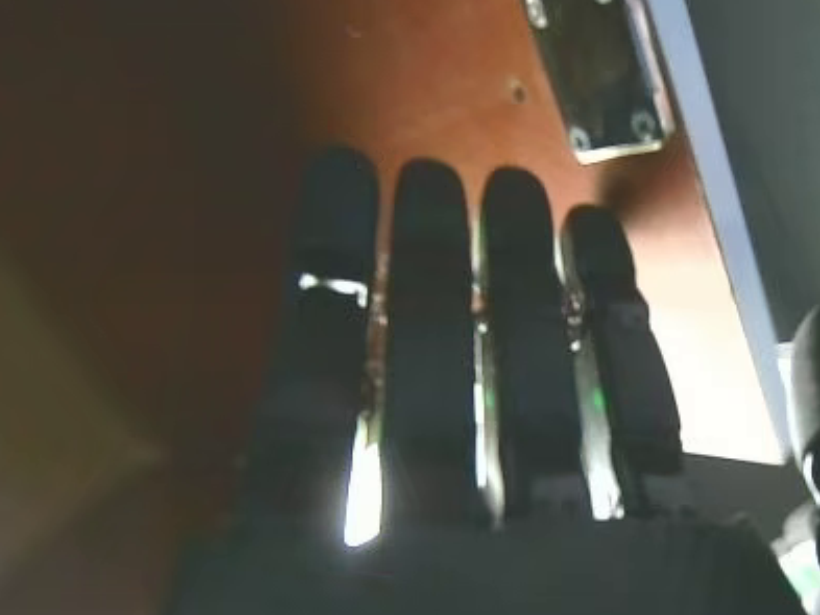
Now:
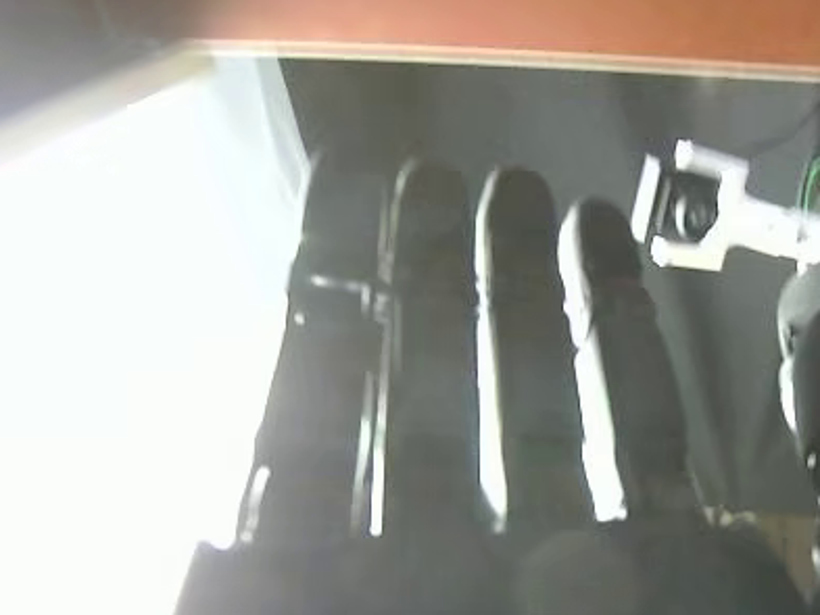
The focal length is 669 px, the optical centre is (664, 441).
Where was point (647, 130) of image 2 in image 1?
[772, 279]
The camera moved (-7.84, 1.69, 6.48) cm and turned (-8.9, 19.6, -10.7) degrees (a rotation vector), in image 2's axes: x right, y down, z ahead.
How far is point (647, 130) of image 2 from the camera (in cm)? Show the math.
Same point in image 1: (772, 279)
Lens distortion: small
Corrected for the turn = (772, 279) rotated by (8.9, -19.6, 10.7) degrees = (581, 167)
Parallax in x = 581 - 647 = -66 px
Pixels from centre = 581 - 664 = -83 px
Depth = (focal length * move right - pixels from centre * move ahead) / parallax = (669 * (-7.84) - (-83) * 6.48) / (-66) = (-5244.96 - (-537.84)) / (-66) = -4707.12 / (-66) = 71.3 cm
